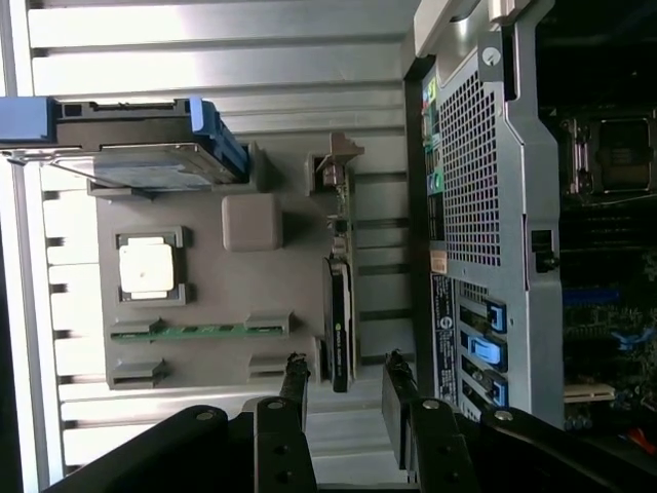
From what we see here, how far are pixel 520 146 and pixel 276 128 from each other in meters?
0.216

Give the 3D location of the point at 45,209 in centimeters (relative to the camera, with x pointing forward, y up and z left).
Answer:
(34.4, 3.6, 24.3)

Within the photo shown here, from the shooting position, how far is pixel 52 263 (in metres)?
0.345

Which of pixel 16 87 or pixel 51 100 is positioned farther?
pixel 16 87

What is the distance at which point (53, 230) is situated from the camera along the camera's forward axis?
344 millimetres

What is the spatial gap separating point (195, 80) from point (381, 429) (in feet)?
1.126

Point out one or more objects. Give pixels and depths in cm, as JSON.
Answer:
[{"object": "gpu", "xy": [339, 314], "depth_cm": 27.1}]

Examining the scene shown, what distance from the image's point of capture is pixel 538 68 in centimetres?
33.0

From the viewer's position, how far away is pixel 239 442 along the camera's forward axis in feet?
0.320

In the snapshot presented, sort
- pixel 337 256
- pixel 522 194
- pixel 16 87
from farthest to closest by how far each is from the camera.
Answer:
pixel 16 87 > pixel 337 256 > pixel 522 194

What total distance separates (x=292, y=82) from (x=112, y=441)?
0.350 metres

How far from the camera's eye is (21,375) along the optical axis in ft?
1.137

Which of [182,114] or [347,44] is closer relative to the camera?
[182,114]

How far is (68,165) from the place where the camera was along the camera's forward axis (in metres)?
0.220

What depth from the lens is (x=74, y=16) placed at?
1.113ft

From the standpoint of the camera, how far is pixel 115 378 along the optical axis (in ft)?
1.065

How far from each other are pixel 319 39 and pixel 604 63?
9.36 inches

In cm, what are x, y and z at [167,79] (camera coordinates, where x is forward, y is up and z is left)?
(34.2, 14.6, 13.6)
